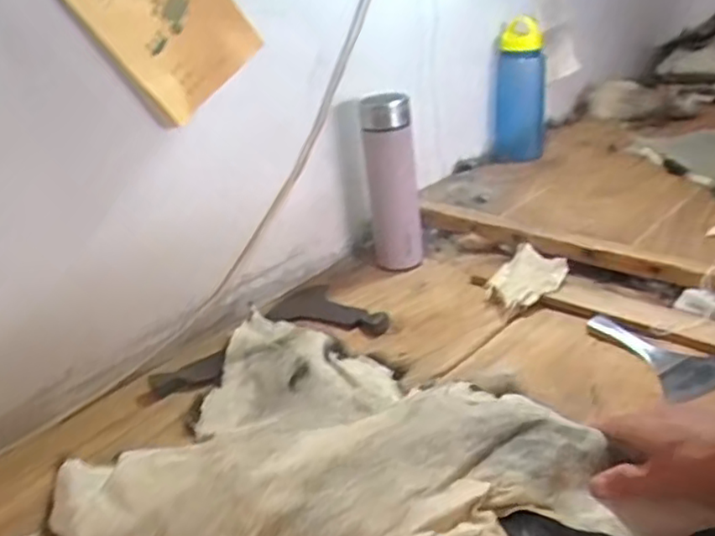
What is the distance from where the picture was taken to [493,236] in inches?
35.05

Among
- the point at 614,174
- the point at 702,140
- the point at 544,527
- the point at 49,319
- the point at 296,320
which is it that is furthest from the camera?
the point at 702,140

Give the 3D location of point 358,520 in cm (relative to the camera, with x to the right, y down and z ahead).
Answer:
(0.1, 15.2, 39.5)

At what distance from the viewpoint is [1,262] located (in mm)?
640

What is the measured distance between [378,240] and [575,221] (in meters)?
0.275

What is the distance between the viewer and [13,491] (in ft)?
1.994

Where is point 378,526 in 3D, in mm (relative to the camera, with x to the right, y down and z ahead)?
(12, 153, 389)

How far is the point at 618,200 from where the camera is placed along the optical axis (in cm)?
97.6

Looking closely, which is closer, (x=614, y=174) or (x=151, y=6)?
(x=151, y=6)

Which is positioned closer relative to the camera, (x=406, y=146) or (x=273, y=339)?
(x=273, y=339)

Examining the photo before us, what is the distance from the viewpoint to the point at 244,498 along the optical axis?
0.430 metres

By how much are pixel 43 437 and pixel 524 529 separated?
1.604ft

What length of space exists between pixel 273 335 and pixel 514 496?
1.268ft

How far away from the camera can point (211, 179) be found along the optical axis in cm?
77.8

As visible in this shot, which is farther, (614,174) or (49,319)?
(614,174)

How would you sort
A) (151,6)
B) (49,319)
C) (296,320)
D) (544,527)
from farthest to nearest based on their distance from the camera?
(296,320) > (49,319) > (151,6) > (544,527)

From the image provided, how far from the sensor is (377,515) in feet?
1.298

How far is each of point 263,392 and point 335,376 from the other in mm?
72

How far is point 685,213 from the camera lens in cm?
89.3

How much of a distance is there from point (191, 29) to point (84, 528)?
450 millimetres

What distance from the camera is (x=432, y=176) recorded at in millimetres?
1057

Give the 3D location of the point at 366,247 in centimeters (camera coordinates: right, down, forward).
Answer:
(1.2, -2.9, 91.3)

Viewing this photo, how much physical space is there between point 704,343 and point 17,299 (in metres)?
0.689
